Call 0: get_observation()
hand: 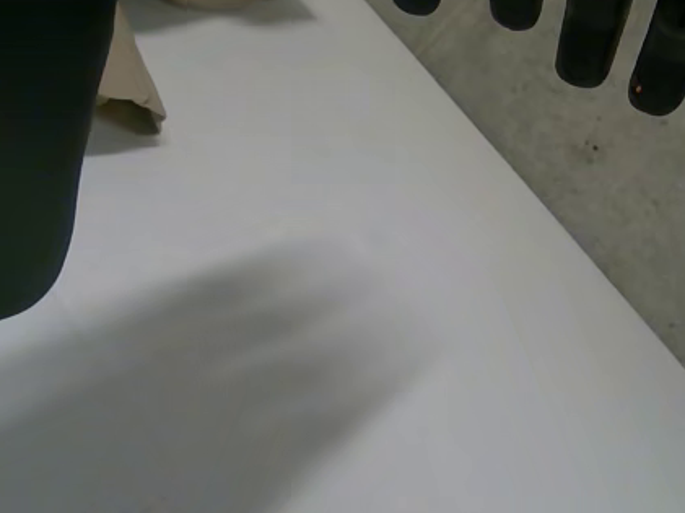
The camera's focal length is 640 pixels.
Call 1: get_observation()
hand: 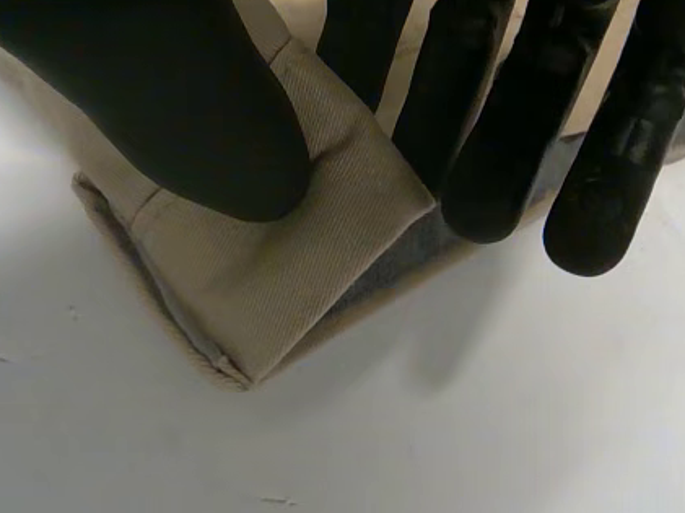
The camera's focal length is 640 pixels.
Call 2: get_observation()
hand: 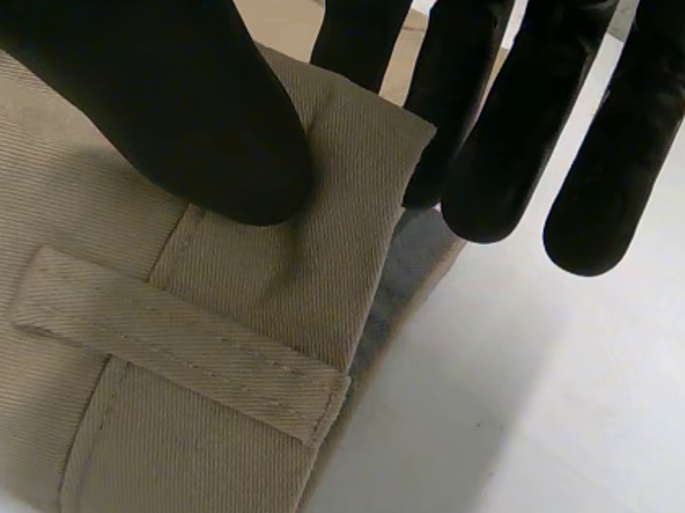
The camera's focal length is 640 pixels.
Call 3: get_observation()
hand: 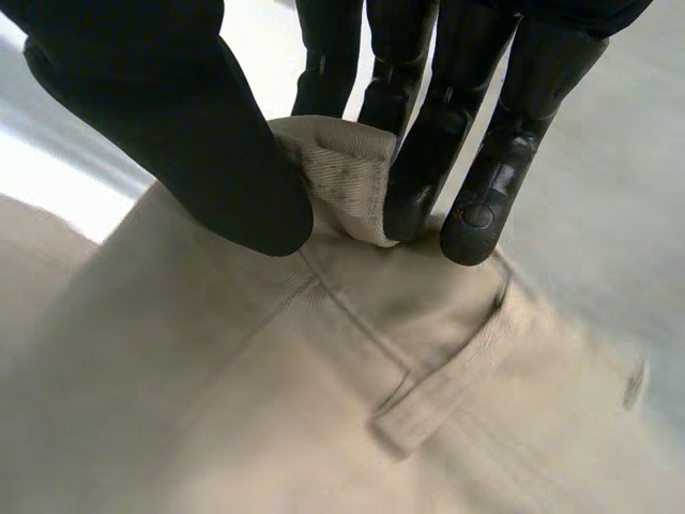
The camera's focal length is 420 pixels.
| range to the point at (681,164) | 21 in |
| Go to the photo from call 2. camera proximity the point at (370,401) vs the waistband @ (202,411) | the waistband @ (202,411) |
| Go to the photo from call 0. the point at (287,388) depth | 10 in |
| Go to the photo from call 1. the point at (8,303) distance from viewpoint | 5 in |
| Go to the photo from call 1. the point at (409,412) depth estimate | 6 in |
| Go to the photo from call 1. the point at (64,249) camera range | 6 in |
